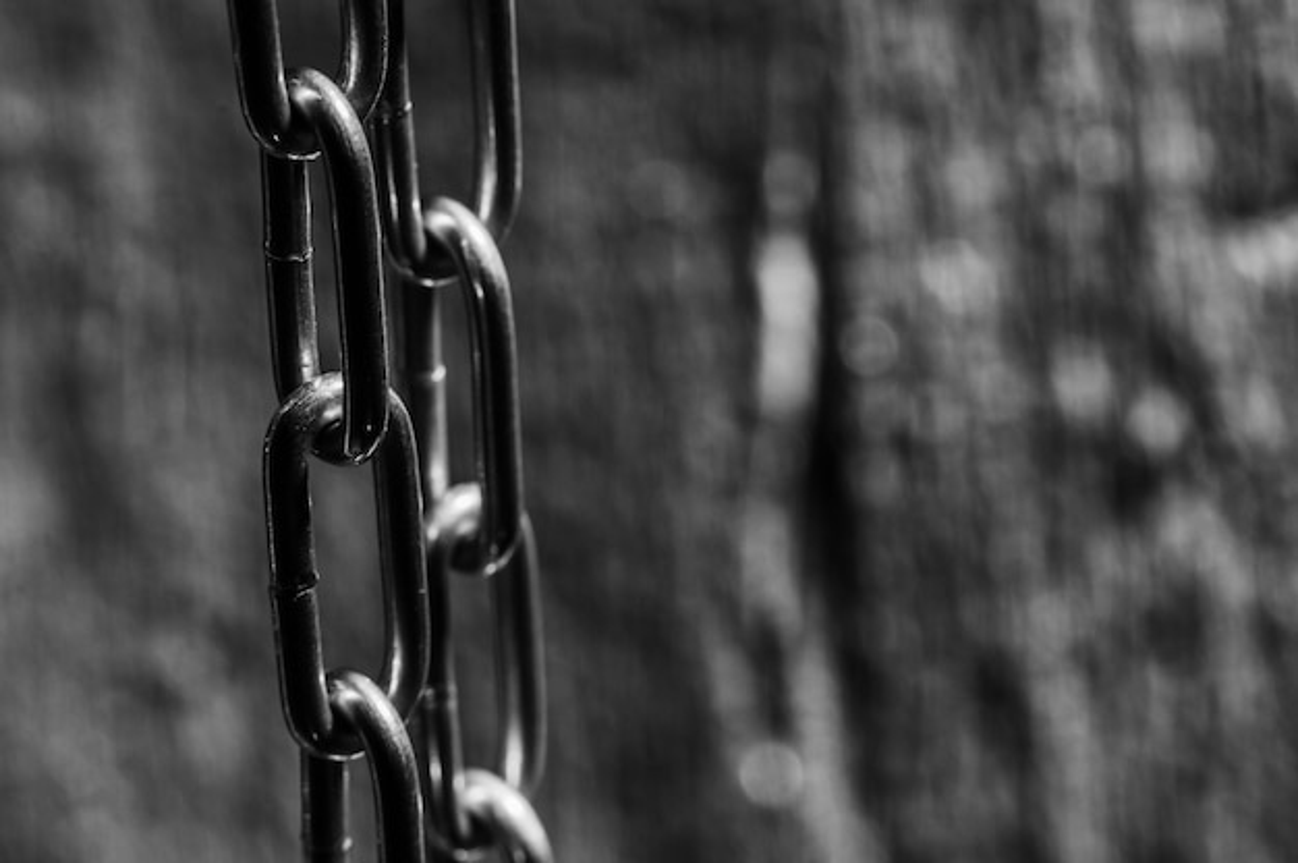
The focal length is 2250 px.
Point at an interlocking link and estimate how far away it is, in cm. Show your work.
Location: (345, 252)
Edge pixels: (307, 69), (349, 459)
Apparent span = sqrt((349 - 307)^2 + (459 - 69)^2) = 392 px
Actual span: about 3.9 cm
Distance = focal length * actual span / apparent span = 2250 * 3.9 / 392 = 22.4 cm
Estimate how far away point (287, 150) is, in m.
0.22
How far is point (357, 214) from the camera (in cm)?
22.2
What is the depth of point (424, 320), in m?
0.26
